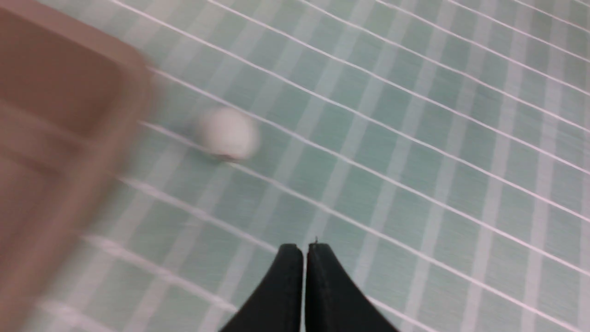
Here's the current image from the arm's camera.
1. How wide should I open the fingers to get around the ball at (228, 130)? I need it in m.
0.052
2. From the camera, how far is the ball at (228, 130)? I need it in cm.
32.6
